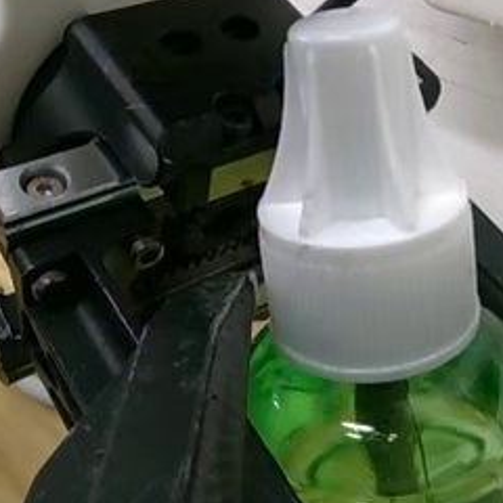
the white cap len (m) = 0.042
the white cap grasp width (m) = 0.024
